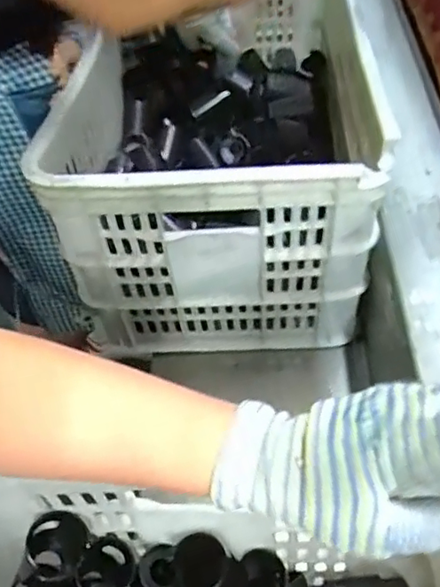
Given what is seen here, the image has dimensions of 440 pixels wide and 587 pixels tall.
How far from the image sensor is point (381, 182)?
510 mm

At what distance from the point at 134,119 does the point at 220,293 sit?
37.3 centimetres

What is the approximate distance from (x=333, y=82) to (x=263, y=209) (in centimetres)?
37.0

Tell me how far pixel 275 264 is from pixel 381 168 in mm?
149

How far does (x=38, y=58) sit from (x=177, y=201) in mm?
228

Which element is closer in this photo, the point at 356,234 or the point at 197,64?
the point at 356,234

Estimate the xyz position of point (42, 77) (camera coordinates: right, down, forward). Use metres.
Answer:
(-0.188, -0.227, 0.617)

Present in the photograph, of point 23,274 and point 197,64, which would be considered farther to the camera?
point 197,64

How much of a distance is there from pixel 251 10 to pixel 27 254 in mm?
530

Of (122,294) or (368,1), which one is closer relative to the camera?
(122,294)

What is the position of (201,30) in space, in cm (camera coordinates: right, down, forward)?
(-2.6, -37.7, 84.5)

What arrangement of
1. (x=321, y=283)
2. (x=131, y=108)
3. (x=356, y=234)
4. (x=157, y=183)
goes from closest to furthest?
(x=157, y=183) → (x=356, y=234) → (x=321, y=283) → (x=131, y=108)

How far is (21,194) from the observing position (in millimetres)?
678

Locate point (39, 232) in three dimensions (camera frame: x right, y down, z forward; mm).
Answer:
(-230, -77, 735)

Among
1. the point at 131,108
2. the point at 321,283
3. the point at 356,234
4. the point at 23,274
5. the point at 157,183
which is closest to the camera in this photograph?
the point at 157,183

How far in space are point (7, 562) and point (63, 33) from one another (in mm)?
494

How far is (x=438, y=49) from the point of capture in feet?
2.474

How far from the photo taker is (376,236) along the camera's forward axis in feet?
1.919

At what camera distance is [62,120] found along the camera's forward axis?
59.4 cm

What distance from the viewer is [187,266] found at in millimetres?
608

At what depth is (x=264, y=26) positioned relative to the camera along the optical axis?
93.8 cm

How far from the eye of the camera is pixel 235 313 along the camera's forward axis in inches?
26.82

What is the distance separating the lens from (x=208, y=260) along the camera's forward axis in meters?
0.601
